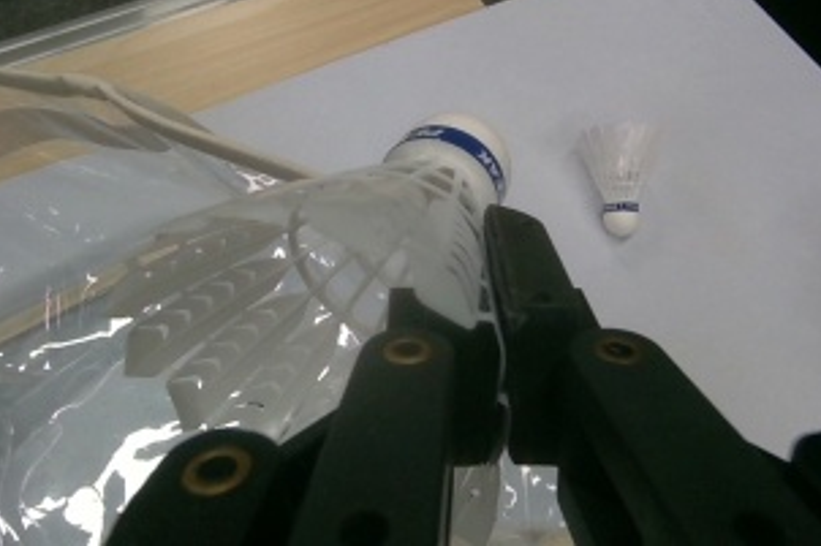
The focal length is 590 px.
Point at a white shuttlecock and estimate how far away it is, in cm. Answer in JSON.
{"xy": [615, 145], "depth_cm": 42.7}
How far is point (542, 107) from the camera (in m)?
0.48
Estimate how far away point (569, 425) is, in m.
0.07
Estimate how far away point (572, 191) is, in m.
0.46
